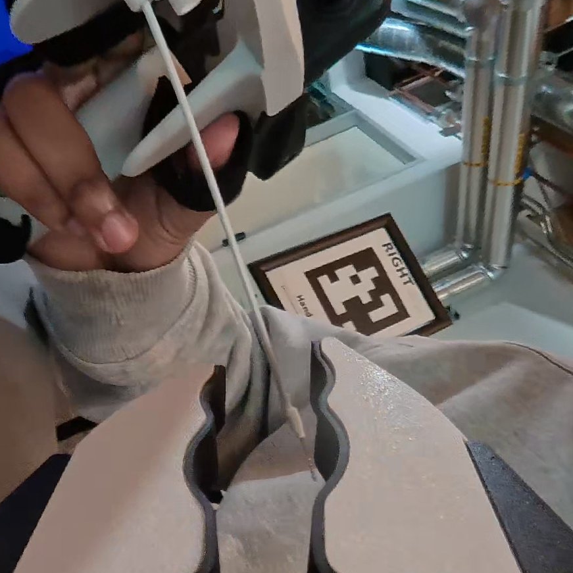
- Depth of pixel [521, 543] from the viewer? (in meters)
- 0.071 meters
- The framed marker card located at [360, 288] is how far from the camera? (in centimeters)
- 97.2 centimeters
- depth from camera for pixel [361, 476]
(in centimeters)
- 8.4 centimeters
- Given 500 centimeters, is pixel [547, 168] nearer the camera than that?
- yes
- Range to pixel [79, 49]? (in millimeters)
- 184 millimeters
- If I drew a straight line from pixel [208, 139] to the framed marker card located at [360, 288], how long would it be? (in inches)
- 31.8 inches
